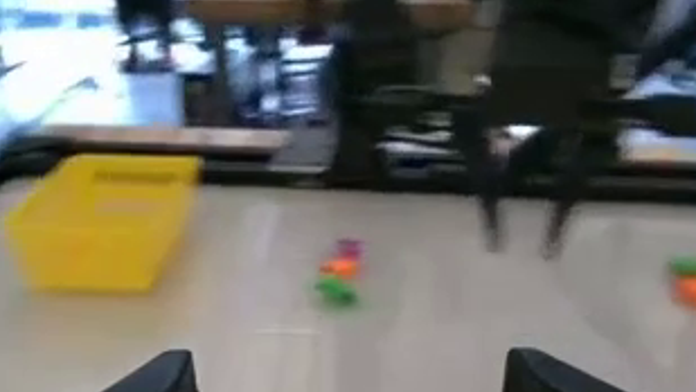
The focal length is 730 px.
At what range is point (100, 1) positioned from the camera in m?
3.549

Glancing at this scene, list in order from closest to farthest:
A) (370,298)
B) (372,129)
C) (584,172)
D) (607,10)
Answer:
(607,10) → (584,172) → (370,298) → (372,129)

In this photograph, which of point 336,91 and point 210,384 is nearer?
point 210,384

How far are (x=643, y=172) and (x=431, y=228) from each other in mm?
244

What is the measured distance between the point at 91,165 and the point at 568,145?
42.1 centimetres

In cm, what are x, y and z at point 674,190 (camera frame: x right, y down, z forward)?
(31.3, -0.4, 73.7)

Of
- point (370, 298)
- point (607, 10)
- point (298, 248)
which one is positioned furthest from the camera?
point (298, 248)

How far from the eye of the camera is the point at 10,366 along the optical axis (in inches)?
17.70

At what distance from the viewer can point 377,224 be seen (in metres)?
0.682

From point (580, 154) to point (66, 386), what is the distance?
337mm

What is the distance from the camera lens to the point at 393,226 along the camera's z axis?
67.8 centimetres

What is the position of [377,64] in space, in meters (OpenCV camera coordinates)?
(0.024, -0.117, 0.674)

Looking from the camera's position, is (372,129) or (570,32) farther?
(372,129)

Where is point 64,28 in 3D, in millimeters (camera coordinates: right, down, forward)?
(-1422, -837, 3608)

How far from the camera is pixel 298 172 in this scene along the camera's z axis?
0.744 meters

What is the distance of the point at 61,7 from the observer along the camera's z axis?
3575mm

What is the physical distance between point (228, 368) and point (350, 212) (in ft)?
0.892

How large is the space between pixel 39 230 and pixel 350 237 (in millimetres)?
262

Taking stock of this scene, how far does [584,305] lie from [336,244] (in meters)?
0.207

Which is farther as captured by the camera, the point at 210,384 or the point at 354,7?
the point at 354,7

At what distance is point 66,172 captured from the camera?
62.2 centimetres

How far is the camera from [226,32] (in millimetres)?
2037

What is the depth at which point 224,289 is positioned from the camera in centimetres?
55.7
